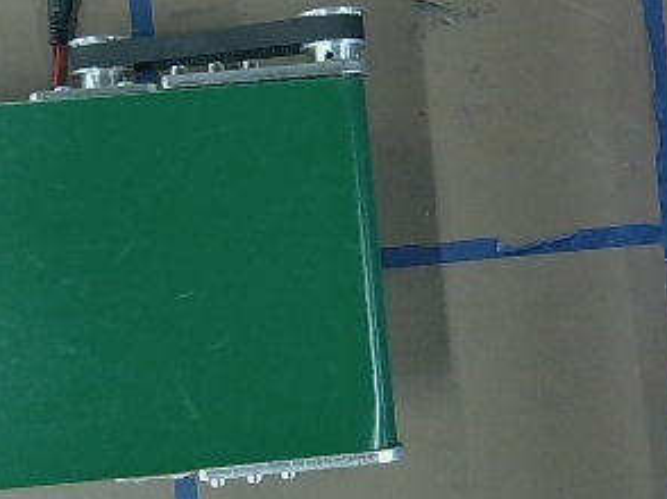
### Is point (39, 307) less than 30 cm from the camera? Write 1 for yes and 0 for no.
0

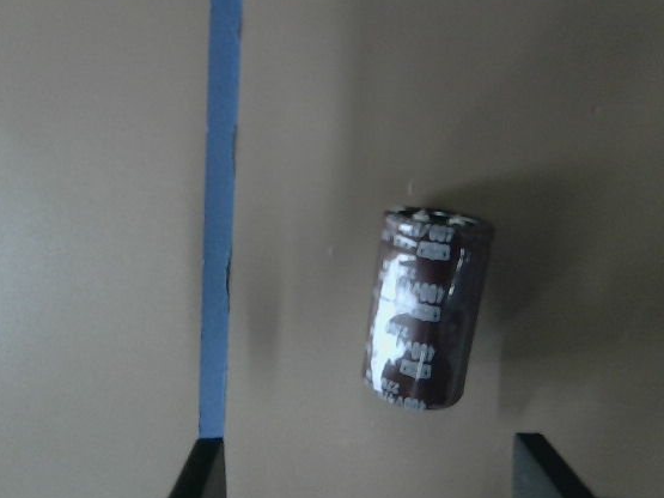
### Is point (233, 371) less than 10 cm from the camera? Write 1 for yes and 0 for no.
0

